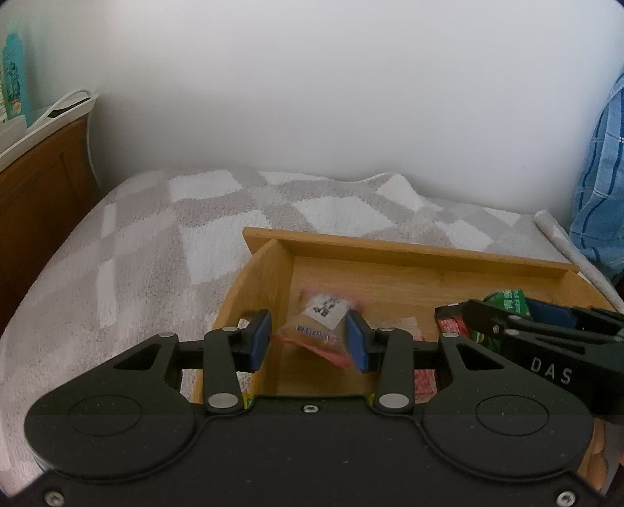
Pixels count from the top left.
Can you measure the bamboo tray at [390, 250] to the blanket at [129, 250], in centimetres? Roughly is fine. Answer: Close to 24 cm.
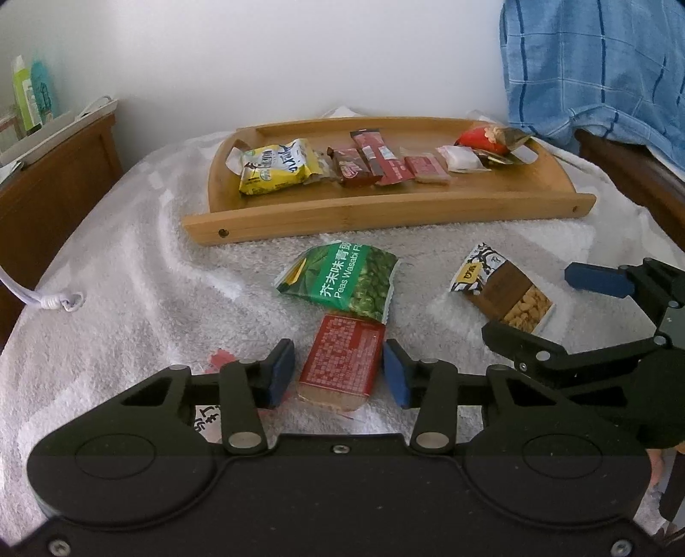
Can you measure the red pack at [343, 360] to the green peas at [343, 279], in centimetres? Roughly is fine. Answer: Close to 5 cm.
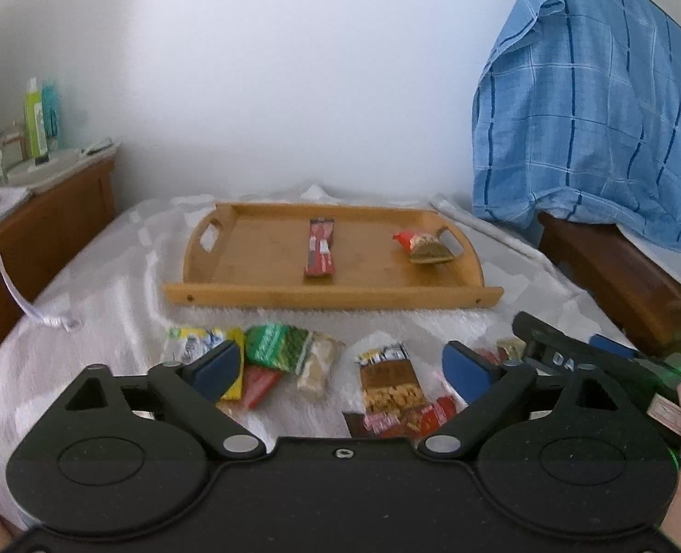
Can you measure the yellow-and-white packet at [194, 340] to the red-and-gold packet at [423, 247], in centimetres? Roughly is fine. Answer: Close to 28 cm.
